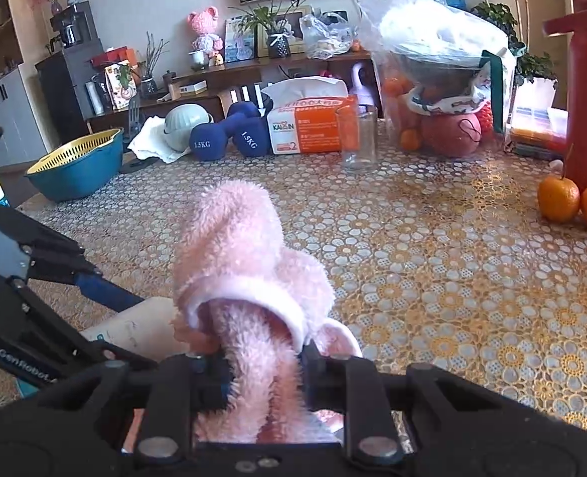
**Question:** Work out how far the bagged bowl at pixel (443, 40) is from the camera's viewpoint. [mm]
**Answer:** 395 millimetres

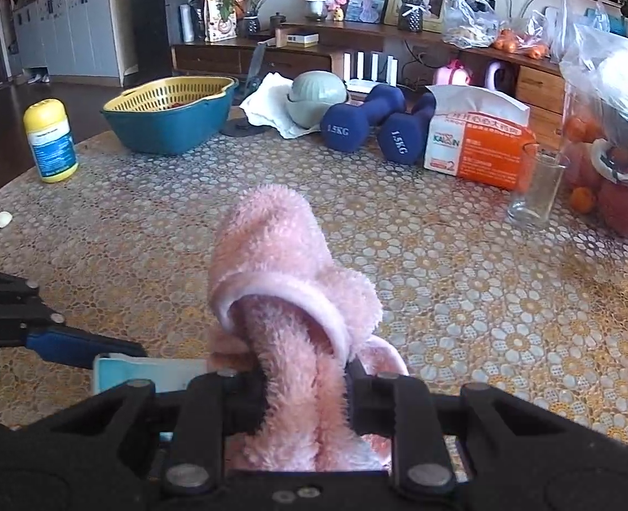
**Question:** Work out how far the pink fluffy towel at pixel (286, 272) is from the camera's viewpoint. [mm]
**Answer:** 112 millimetres

